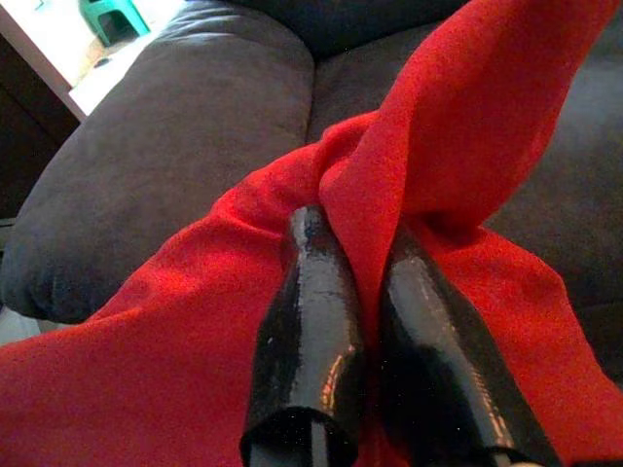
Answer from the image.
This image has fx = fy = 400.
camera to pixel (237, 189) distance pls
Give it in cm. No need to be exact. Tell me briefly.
The depth is 13 cm.

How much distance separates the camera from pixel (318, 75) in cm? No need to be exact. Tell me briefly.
66 cm from the camera.

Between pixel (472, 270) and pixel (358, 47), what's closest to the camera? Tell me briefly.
That's pixel (472, 270).

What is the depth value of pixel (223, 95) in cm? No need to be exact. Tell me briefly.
Pixel (223, 95) sits about 48 cm away.

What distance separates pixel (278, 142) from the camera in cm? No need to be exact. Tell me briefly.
Maybe 46 cm.

